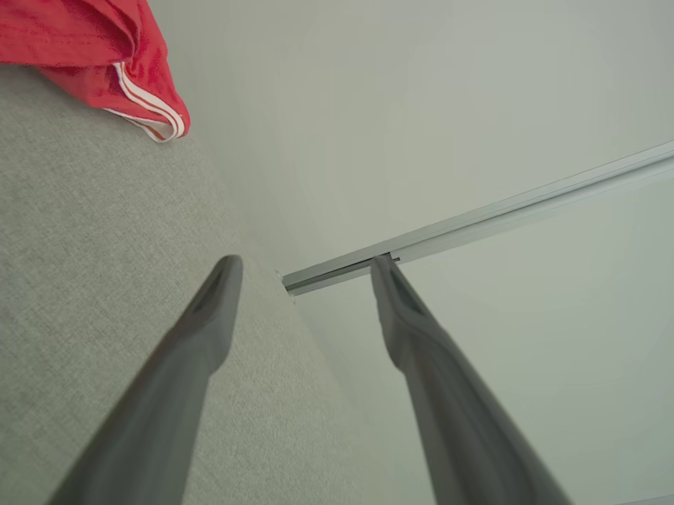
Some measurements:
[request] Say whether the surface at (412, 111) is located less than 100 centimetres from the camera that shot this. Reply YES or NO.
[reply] YES
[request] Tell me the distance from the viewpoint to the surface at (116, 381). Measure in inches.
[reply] 7
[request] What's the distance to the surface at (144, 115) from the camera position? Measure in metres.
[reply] 0.25
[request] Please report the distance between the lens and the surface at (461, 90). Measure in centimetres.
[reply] 60
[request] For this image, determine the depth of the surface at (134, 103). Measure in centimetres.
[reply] 24
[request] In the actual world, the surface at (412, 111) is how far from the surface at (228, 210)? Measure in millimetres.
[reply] 405
